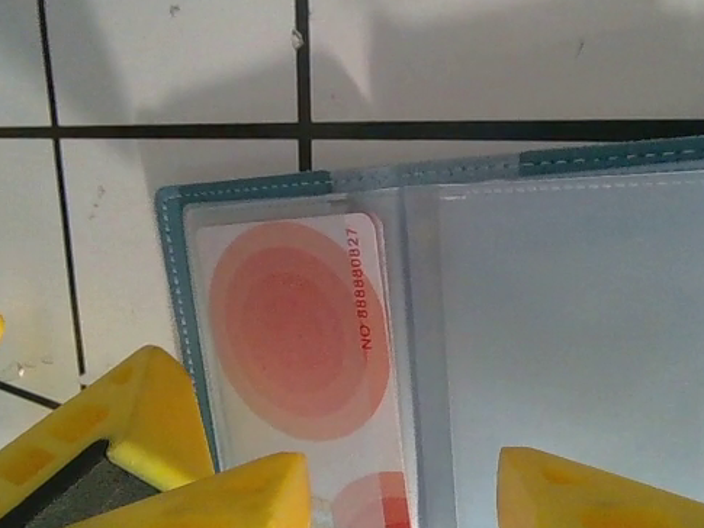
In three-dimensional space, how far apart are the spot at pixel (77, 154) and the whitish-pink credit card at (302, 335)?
10.2 centimetres
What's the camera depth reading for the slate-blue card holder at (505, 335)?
11.7 centimetres
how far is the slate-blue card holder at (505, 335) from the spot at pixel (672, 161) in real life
4.6 centimetres
